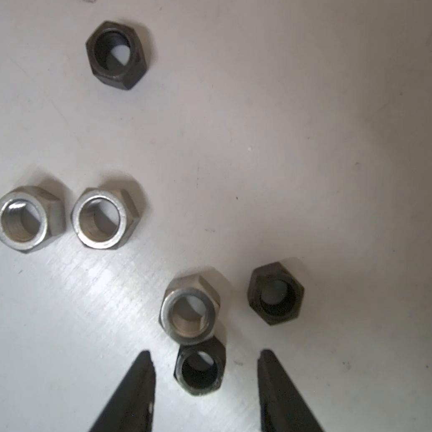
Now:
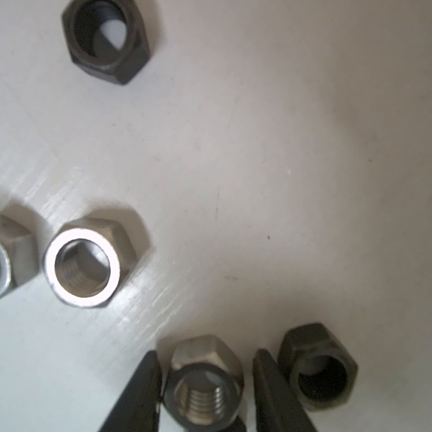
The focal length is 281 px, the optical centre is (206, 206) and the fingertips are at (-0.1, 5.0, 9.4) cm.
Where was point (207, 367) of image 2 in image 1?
[193, 294]
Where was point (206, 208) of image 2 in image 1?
[189, 177]
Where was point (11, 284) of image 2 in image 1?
[47, 233]
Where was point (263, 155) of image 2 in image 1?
[230, 137]
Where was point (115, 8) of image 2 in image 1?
[122, 37]
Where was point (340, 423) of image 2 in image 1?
[296, 341]
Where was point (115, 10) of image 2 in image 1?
[122, 39]
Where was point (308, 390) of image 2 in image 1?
[269, 311]
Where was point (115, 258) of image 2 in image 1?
[123, 212]
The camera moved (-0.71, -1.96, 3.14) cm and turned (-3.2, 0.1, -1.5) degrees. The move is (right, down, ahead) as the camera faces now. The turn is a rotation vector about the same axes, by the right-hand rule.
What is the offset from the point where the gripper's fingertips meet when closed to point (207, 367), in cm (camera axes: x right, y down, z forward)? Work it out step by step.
In image 1: (193, 294)
Lens distortion: small
Without the rotation = (193, 294) rotated by (3.2, -0.1, 1.5) degrees = (191, 277)
Disparity in y = 277 - 367 = -90 px
Pixels from centre = 277 - 206 = 71 px
Depth = (focal length · move down - pixels from centre · move ahead) / disparity = (281 · (-1.96) - 71 · 3.14) / (-90) = (-550.76 - 222.94) / (-90) = -773.7 / (-90) = 8.6 cm
Right of the camera ≈ 0.0 cm
Down from the camera ≈ 4.6 cm
Offset = (right, down, depth) - fingertips = (0.0, 4.6, 8.6) - (-0.1, 5.0, 9.4) = (0.1, -0.4, -0.8) cm
Would closing now pinch that exact spot? yes
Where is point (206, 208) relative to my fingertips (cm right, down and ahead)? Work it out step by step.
In image 1: (189, 177)
Lens distortion: small
Without the rotation = (189, 177) rotated by (3.2, -0.1, 1.5) degrees = (189, 161)
Disparity in y = 161 - 208 = -47 px
Pixels from centre = 161 - 206 = -45 px
Depth = (focal length · move down - pixels from centre · move ahead) / disparity = (281 · (-1.96) - (-45) · 3.14) / (-47) = (-550.76 - (-141.3)) / (-47) = -409.46 / (-47) = 8.7 cm
Right of the camera = (x - centre x) · depth / focal length = (206 - 206) · 8.7 / 281 = 0.0 cm
Down from the camera = (y - centre y) · depth / focal length = (208 - 206) · 8.7 / 281 = 0.1 cm
Offset = (right, down, depth) - fingertips = (0.0, 0.1, 8.7) - (-0.1, 5.0, 9.4) = (0.1, -4.9, -0.7) cm
Would closing now pinch that exact spot? no
